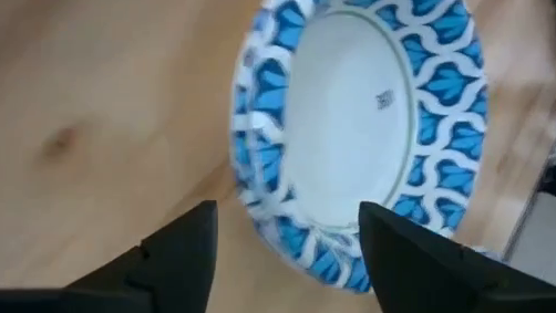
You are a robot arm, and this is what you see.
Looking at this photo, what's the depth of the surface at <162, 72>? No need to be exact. I'd estimate 17 cm.
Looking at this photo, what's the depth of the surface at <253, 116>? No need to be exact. I'd estimate 13 cm.
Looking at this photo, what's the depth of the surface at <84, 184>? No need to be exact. I'd estimate 16 cm.
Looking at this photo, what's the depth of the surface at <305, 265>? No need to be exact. I'd estimate 15 cm.
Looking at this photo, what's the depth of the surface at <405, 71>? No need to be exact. I'd estimate 23 cm.
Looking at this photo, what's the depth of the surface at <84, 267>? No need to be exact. I'd estimate 16 cm.
